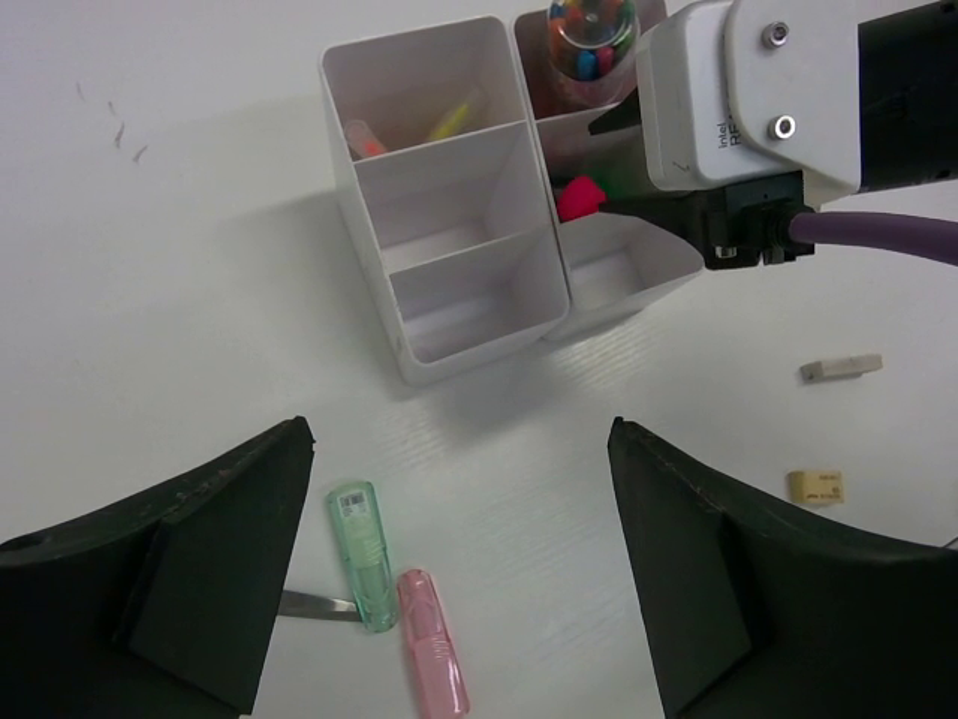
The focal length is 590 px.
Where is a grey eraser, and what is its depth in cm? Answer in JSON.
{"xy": [819, 370], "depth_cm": 42.4}
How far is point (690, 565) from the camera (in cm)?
9.4
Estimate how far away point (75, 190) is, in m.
0.359
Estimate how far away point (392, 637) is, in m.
0.339
